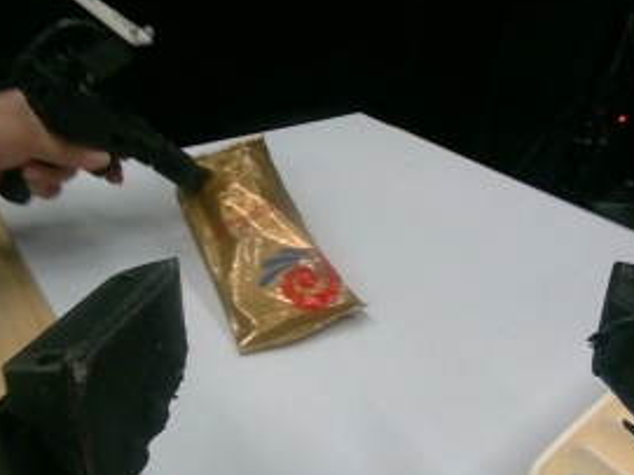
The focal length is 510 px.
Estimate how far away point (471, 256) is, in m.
0.46
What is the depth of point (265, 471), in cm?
26.8
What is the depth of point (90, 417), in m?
0.06
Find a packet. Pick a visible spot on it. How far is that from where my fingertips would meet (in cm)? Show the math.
Where the fingertips would meet: at (378, 293), depth ≈ 11.2 cm
Packet: at (286, 293), depth ≈ 36.0 cm
Forward = object depth - fingertip depth = 36.0 - 11.2 = 24.8 cm
Right of the fingertips ≈ -4.5 cm
Down from the fingertips ≈ 1.4 cm
Total distance = √(forward² + right² + down²) = √(24.8² + (-4.5)² + 1.4²) = 25.2 cm
